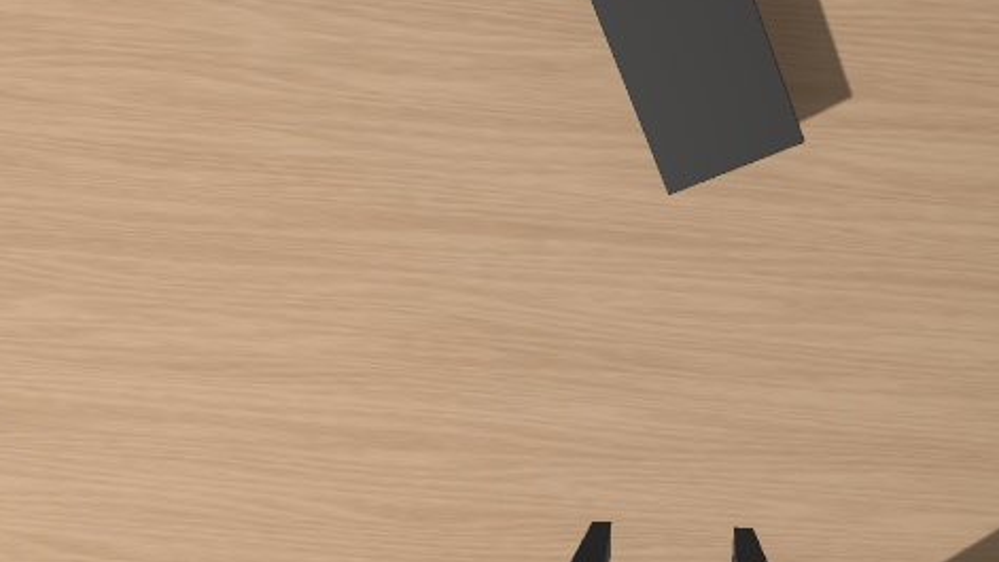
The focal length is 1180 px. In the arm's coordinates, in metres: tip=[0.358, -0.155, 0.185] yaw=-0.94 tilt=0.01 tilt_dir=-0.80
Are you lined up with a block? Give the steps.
Block: at (675, 9)
Going straight down, the gripper lands at: (679, 185)
Gap right in the picture ≈ -0.003 m
Gap up in the picture ≈ 0.063 m
Picture right, in the arm's axes = (cos(yaw), sin(yaw)) = (cos(-0.94), sin(-0.94)) = (0.590, -0.808)
Picture up, in the arm's axes = (-sin(yaw), cos(yaw)) = (0.808, 0.590)
Move = gap right · picture right + gap up · picture up = -0.003 · (0.590, -0.808) + 0.063 · (0.808, 0.590) = (0.049, 0.040) m
Target = tip + move = (0.358, -0.155) + (0.049, 0.040) = (0.407, -0.115) m
Distance to move = √(0.049² + 0.040²) = 0.063 m
Lined up (within 0.02 m)? 0.063 ≥ 0.02, so no
